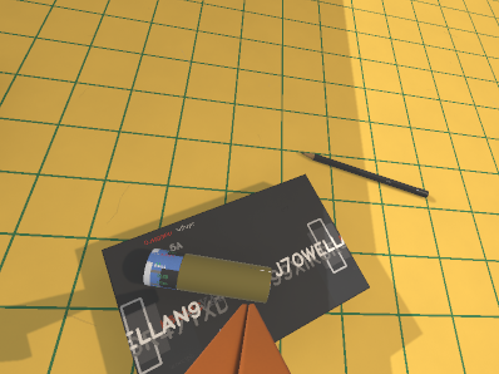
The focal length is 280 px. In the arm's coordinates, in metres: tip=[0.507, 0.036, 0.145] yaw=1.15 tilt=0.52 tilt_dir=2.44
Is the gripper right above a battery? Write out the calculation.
Battery: pixel (207, 275)
Spot straight below the gripper: (240, 316)
Error right in the image ≈ -0.020 m
Error up in the image ≈ 0.021 m
Image right, in the arm's axes = (cos(yaw), sin(yaw)) = (cos(1.15), sin(1.15)) = (0.408, 0.913)
Image up, in the arm's axes = (-sin(yaw), cos(yaw)) = (-0.913, 0.408)
Move = error right × image right + error up × image up = -0.020 × (0.408, 0.913) + 0.021 × (-0.913, 0.408) = (-0.027, -0.010) m
Target = tip + move = (0.507, 0.036) + (-0.027, -0.010) = (0.480, 0.026) m
Distance to move = √((-0.027)² + (-0.010)²) = 0.029 m
Lined up (within 0.02 m)? 0.029 ≥ 0.02, so no
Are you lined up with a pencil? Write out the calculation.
Pencil: pixel (367, 175)
Spot straight below the gripper: (240, 316)
Error right in the image ≈ 0.119 m
Error up in the image ≈ 0.121 m
Image right, in the arm's axes = (cos(yaw), sin(yaw)) = (cos(1.15), sin(1.15)) = (0.408, 0.913)
Image up, in the arm's axes = (-sin(yaw), cos(yaw)) = (-0.913, 0.408)
Move = error right × image right + error up × image up = 0.119 × (0.408, 0.913) + 0.121 × (-0.913, 0.408) = (-0.062, 0.158) m
Target = tip + move = (0.507, 0.036) + (-0.062, 0.158) = (0.445, 0.194) m
Distance to move = √((-0.062)² + 0.158²) = 0.170 m
Lined up (within 0.02 m)? 0.170 ≥ 0.02, so no
